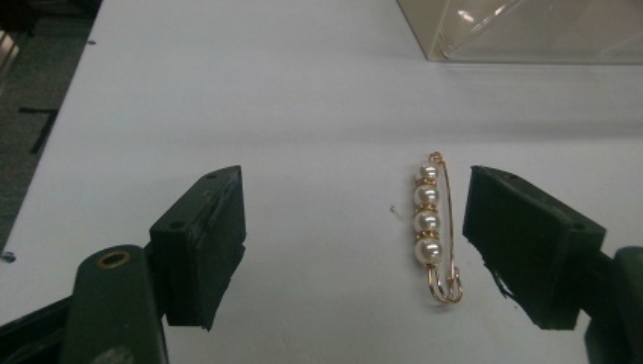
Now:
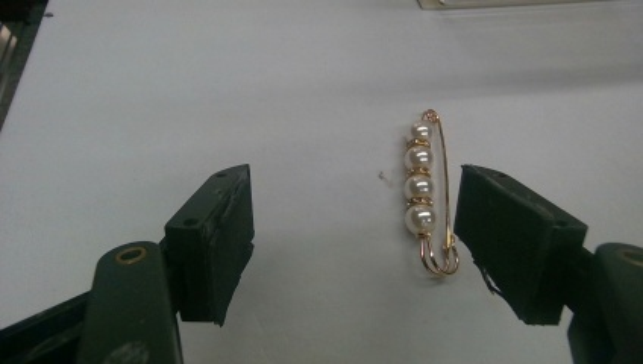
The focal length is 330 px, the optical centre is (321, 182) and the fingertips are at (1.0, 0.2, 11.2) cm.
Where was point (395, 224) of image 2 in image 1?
[405, 255]
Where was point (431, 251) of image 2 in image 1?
[438, 280]
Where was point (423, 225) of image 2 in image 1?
[431, 256]
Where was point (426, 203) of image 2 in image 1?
[434, 237]
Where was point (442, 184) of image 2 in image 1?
[447, 220]
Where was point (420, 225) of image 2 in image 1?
[428, 256]
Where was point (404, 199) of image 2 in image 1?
[413, 232]
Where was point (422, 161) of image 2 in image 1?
[430, 198]
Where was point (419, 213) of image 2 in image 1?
[427, 245]
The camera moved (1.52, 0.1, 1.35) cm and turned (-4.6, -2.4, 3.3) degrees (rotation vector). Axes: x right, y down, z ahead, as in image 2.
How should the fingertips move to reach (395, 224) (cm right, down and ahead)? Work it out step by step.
Match in image 1: (405, 255)
Lens distortion: small
With the camera's turn undone = (405, 255) rotated by (4.6, 2.4, -3.3) degrees = (422, 223)
Parallax in x = 422 - 395 = 27 px
Pixels from centre = 422 - 321 = 101 px
Depth = (focal length * move right - pixels from centre * move ahead) / parallax = (330 * 1.52 - 101 * 1.35) / 27 = (501.6 - 136.35) / 27 = 365.25 / 27 = 13.5 cm
Right of the camera = (x - centre x) * depth / focal length = (395 - 321) * 13.5 / 330 = 3.0 cm
Down from the camera = (y - centre y) * depth / focal length = (224 - 182) * 13.5 / 330 = 1.7 cm
From the fingertips = (right, down, depth) - fingertips = (3.0, 1.7, 13.5) - (1.0, 0.2, 11.2) = (2.0, 1.5, 2.3) cm
Would the fingertips close on that exact spot? no
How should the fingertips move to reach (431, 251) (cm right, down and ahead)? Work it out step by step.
Match in image 1: (438, 280)
Lens distortion: small
With the camera's turn undone = (438, 280) rotated by (4.6, 2.4, -3.3) degrees = (456, 246)
Parallax in x = 456 - 431 = 25 px
Pixels from centre = 456 - 321 = 135 px
Depth = (focal length * move right - pixels from centre * move ahead) / parallax = (330 * 1.52 - 135 * 1.35) / 25 = (501.6 - 182.25) / 25 = 319.35 / 25 = 12.8 cm
Right of the camera = (x - centre x) * depth / focal length = (431 - 321) * 12.8 / 330 = 4.3 cm
Down from the camera = (y - centre y) * depth / focal length = (251 - 182) * 12.8 / 330 = 2.7 cm
From the fingertips = (right, down, depth) - fingertips = (4.3, 2.7, 12.8) - (1.0, 0.2, 11.2) = (3.3, 2.5, 1.6) cm
Would the fingertips close on that exact spot? no
